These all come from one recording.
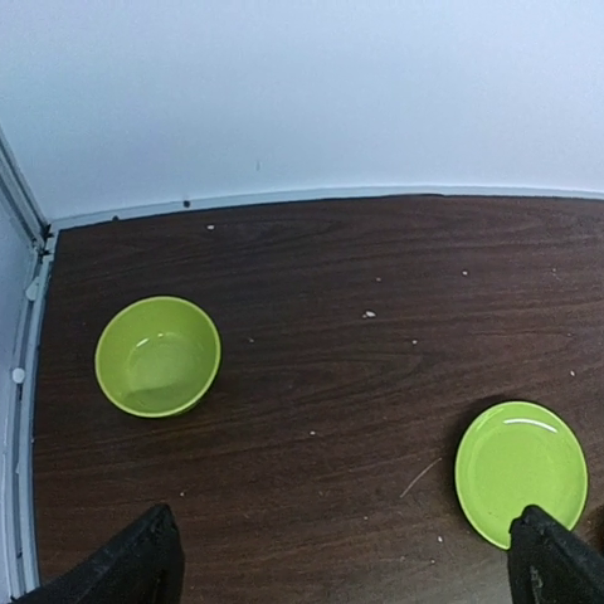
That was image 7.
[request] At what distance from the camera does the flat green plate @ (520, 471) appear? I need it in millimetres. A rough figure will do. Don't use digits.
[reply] Three hundred seventy-five millimetres
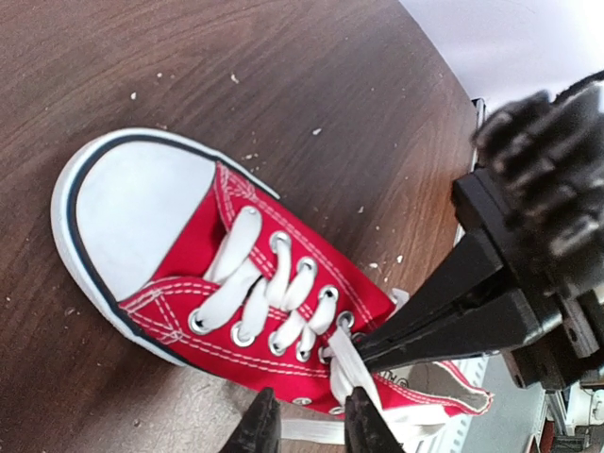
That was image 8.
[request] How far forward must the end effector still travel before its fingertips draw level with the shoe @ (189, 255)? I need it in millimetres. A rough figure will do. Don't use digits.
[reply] Thirty-two millimetres
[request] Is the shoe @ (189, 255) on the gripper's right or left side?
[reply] Left
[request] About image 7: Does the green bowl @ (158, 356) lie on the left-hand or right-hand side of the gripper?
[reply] Left
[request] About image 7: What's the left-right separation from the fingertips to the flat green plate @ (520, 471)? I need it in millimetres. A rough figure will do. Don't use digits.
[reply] Right one hundred seventy-three millimetres
